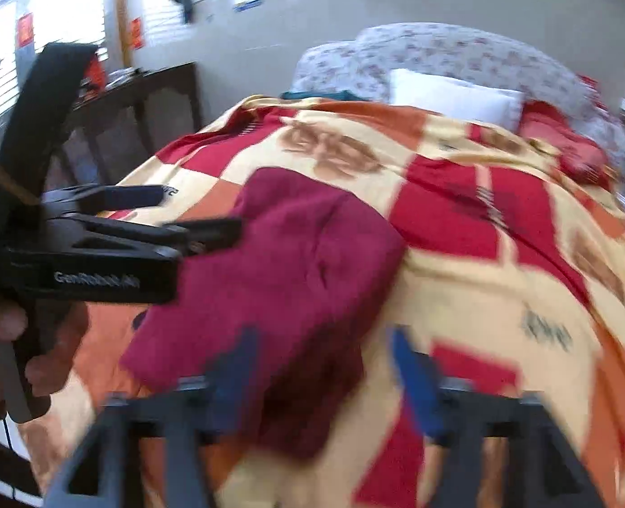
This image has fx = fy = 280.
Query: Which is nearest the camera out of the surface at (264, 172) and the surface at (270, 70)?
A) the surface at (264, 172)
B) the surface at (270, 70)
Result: A
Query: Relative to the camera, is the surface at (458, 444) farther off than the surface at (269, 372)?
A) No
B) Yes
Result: A
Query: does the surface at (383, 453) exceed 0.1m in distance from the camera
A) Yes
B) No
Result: A
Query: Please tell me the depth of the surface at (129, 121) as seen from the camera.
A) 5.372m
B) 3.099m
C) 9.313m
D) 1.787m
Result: D
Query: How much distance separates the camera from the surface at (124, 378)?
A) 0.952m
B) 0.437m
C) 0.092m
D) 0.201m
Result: D
